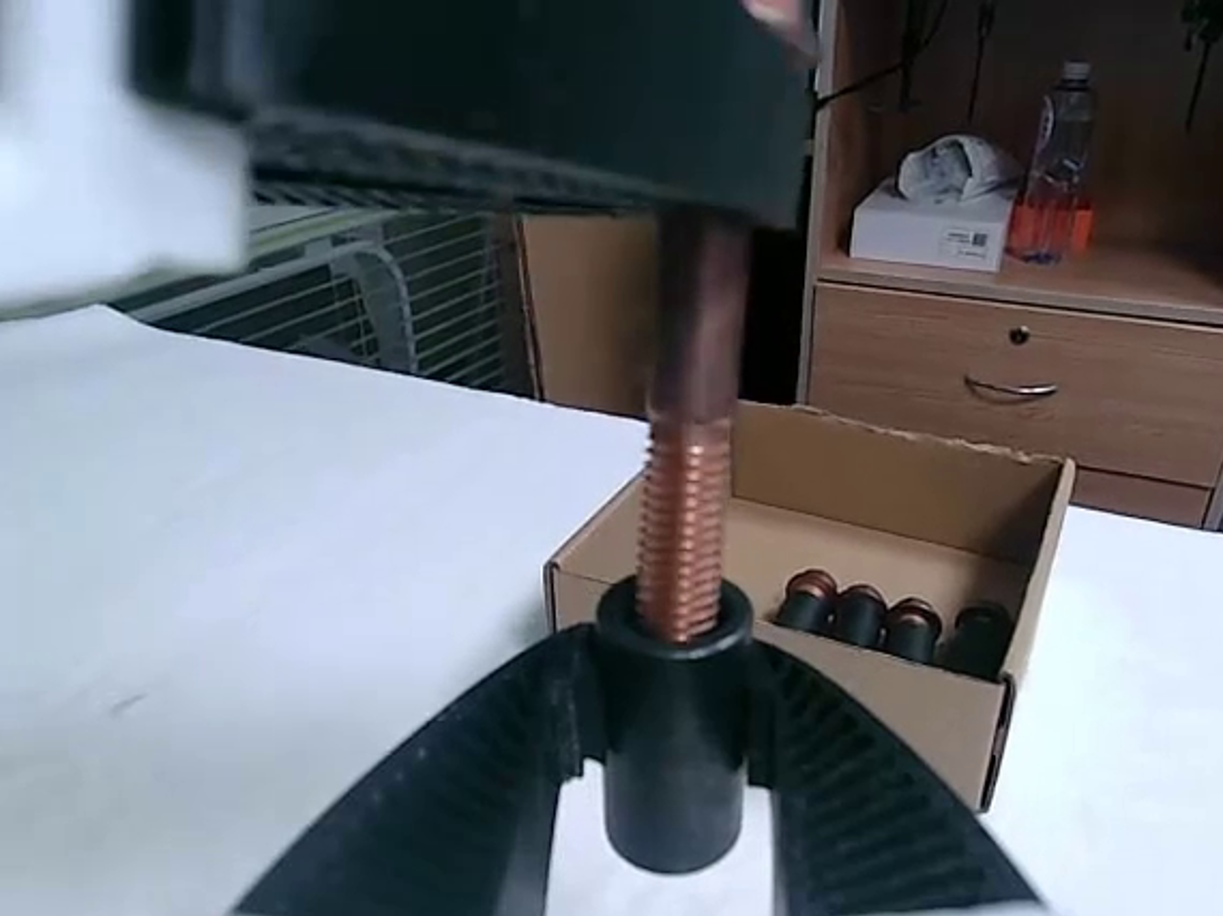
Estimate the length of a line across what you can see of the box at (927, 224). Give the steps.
Physical size ≈ 18.7 cm
Edges: (854, 218), (1006, 231)
Apparent size = √((1006 - 854)² + (231 - 218)²) = 153 px
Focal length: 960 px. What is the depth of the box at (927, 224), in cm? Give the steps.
Distance = focal length · physical size / apparent size = 960 · 18.7 / 153 = 117.3 cm
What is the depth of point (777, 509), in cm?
45.1
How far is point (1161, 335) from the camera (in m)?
1.081
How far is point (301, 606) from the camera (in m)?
0.384
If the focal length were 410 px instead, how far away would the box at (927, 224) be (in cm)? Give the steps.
Distance = focal length · physical size / apparent size = 410 · 18.7 / 153 = 50.1 cm
